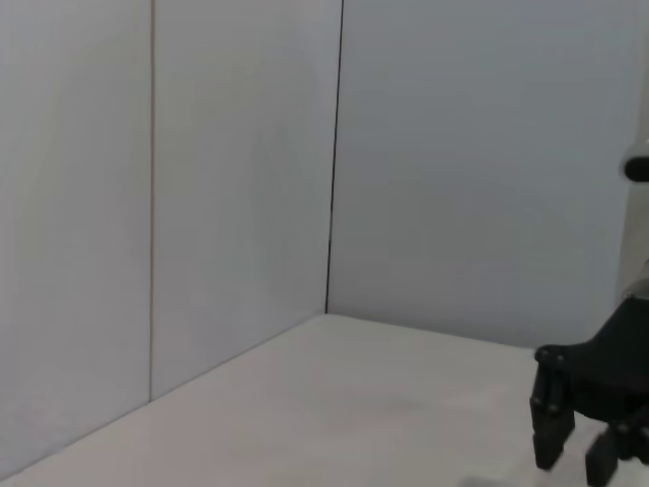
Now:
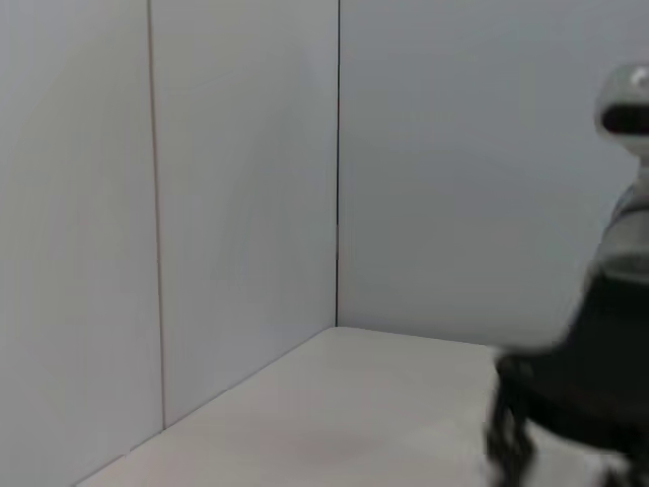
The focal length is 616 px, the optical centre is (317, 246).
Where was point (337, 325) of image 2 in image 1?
[327, 311]
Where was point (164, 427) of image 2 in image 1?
[151, 399]
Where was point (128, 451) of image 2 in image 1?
[113, 421]
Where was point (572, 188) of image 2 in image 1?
[565, 185]
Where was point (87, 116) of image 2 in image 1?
[86, 87]
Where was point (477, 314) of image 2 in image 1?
[465, 306]
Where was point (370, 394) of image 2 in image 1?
[355, 378]
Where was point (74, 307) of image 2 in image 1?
[66, 275]
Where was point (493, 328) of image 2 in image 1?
[481, 321]
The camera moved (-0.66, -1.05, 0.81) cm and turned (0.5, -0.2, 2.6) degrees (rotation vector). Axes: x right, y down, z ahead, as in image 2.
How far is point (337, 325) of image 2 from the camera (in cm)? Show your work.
Same point in image 1: (327, 311)
Lens distortion: small
Without the rotation = (327, 311) rotated by (-0.5, 0.2, -2.6) degrees = (332, 316)
Shift in y = 316 - 325 = -9 px, too small to triangulate
Depth by eye ~ 92.0 cm
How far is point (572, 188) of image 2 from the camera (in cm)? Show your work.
Same point in image 1: (565, 185)
Lens distortion: small
Without the rotation = (565, 185) rotated by (-0.5, 0.2, -2.6) degrees = (564, 179)
Shift in y = 179 - 188 = -9 px, too small to triangulate
Depth by eye ~ 77.1 cm
